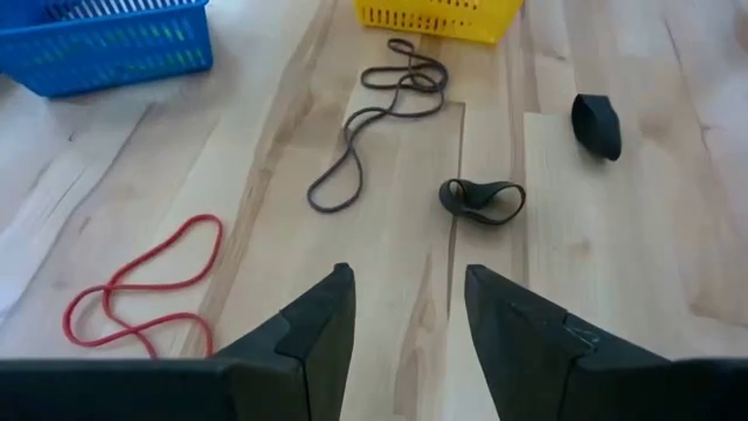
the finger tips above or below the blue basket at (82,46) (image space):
below
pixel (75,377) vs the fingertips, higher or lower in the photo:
lower
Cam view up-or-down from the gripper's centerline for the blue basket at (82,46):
up
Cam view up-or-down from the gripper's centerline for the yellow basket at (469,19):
up
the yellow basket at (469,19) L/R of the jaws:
right
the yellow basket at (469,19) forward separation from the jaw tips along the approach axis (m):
0.246
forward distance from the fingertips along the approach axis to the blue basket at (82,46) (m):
0.175
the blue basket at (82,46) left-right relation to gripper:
left
